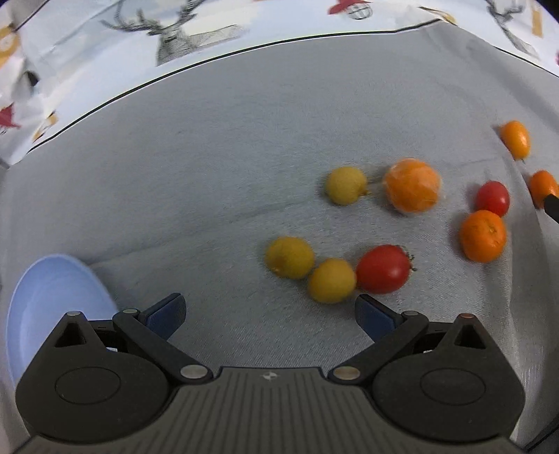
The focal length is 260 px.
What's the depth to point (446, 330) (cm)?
Roughly 7.7 cm.
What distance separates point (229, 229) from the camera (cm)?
I'd estimate 17.3 cm.
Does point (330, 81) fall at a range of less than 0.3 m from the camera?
yes
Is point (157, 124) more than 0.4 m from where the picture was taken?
no
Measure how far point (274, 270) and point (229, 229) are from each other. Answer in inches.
It comes to 1.7 in.
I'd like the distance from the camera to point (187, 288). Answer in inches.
Depth: 6.5 in.
